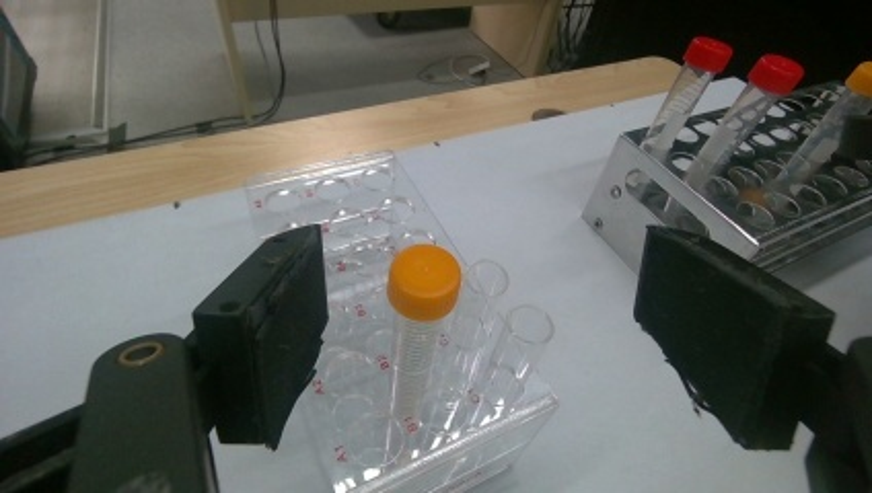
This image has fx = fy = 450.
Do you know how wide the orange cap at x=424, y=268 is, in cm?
2.0

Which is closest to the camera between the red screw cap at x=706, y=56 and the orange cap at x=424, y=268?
orange cap

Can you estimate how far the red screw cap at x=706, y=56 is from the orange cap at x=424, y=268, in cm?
20.7

